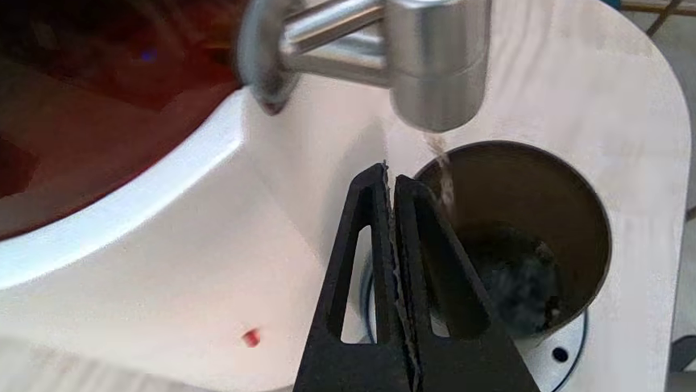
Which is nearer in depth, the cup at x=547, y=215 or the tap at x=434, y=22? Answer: The tap.
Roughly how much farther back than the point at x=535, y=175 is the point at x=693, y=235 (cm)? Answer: 82.9 centimeters.
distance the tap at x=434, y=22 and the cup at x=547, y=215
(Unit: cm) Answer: 14.7 centimeters.
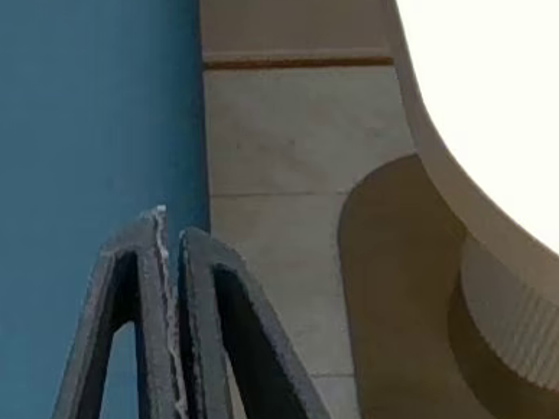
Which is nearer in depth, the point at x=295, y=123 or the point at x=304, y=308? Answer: The point at x=304, y=308.
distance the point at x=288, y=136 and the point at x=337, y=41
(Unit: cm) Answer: 20.8 centimeters.
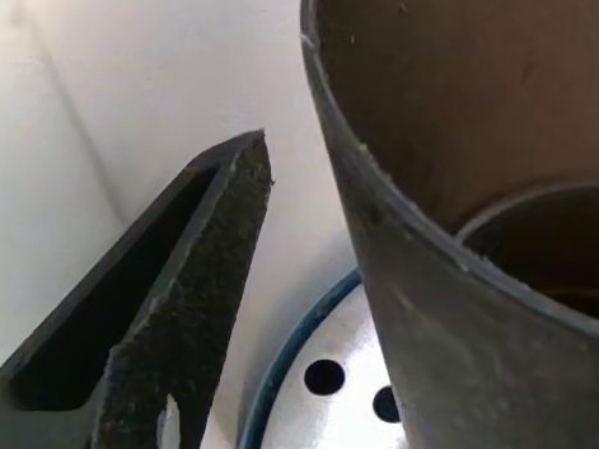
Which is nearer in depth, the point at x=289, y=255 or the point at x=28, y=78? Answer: The point at x=28, y=78.
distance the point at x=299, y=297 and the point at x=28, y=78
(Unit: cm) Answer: 9.3 centimeters.
